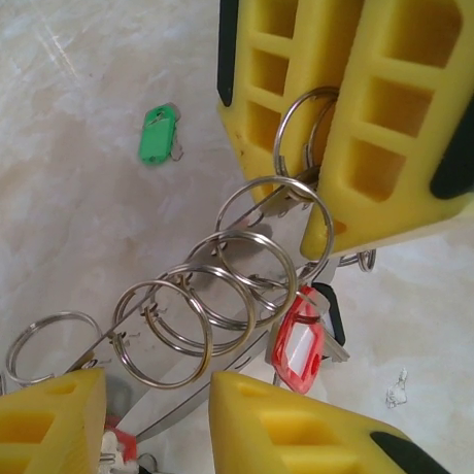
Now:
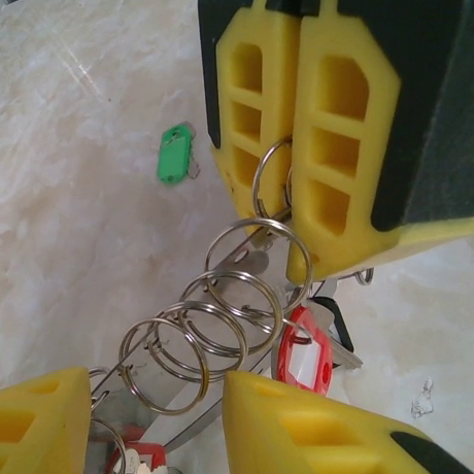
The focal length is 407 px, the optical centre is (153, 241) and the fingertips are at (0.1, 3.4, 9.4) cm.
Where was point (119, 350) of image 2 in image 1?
[113, 315]
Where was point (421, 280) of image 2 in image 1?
[401, 274]
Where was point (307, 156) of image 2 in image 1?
[355, 110]
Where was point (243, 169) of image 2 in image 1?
[257, 129]
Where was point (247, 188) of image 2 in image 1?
[261, 149]
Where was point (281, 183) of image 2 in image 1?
[304, 143]
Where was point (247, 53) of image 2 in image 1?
out of view
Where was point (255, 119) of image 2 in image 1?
[279, 69]
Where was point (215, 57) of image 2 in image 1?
out of view
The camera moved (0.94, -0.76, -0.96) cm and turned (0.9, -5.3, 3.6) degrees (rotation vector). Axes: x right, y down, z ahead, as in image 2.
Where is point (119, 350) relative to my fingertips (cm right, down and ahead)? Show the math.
In image 1: (113, 315)
Lens distortion: small
Corrected for the turn = (113, 315) rotated by (-0.9, 5.3, -3.6) degrees = (156, 322)
Shift in x = 156 - 119 = 37 px
Pixels from centre = 156 - 153 = 3 px
Depth = (focal length × move right - pixels from centre × move ahead) / shift = (407 × 0.94 - 3 × (-0.96)) / 37 = (382.58 - (-2.88)) / 37 = 385.46 / 37 = 10.4 cm
Right of the camera = (x - centre x) × depth / focal length = (119 - 153) × 10.4 / 407 = -0.9 cm
Down from the camera = (y - centre y) × depth / focal length = (350 - 241) × 10.4 / 407 = 2.8 cm
From the fingertips = (right, down, depth) - fingertips = (-0.9, 2.8, 10.4) - (0.1, 3.4, 9.4) = (-1.0, -0.6, 1.0) cm
Is that point where the fingertips would close? maybe
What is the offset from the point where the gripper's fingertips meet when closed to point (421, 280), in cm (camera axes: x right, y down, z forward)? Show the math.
In image 1: (401, 274)
Lens distortion: small
Corrected for the turn = (401, 274) rotated by (-0.9, 5.3, -3.6) degrees = (458, 265)
Shift in x = 458 - 421 = 37 px
Pixels from centre = 458 - 153 = 305 px
Depth = (focal length × move right - pixels from centre × move ahead) / shift = (407 × 0.94 - 305 × (-0.96)) / 37 = (382.58 - (-292.8)) / 37 = 675.38 / 37 = 18.3 cm
Right of the camera ≈ 12.2 cm
Down from the camera ≈ 1.8 cm
From the fingertips = (right, down, depth) - fingertips = (12.2, 1.8, 18.3) - (0.1, 3.4, 9.4) = (12.1, -1.6, 8.9) cm
Is that point where the fingertips would close? no
